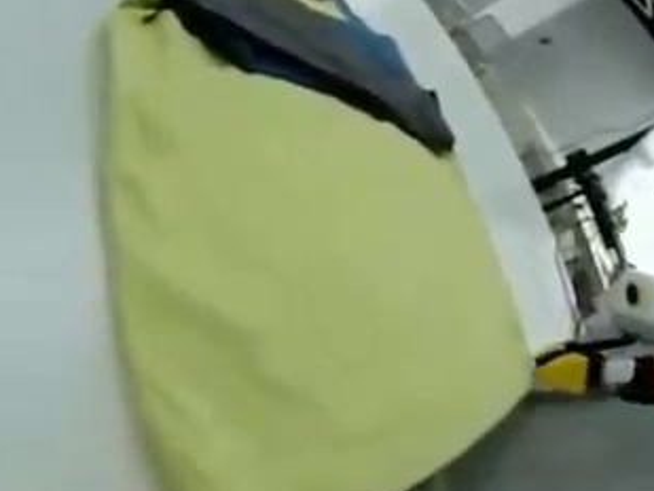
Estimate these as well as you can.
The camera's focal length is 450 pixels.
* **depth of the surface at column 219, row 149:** 17.6 cm
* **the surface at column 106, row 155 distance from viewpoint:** 14.2 cm
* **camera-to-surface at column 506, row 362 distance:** 33.4 cm
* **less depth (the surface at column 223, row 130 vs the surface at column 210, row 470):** the surface at column 210, row 470
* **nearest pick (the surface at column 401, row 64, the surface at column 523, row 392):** the surface at column 523, row 392
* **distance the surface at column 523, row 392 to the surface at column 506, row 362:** 3.9 cm
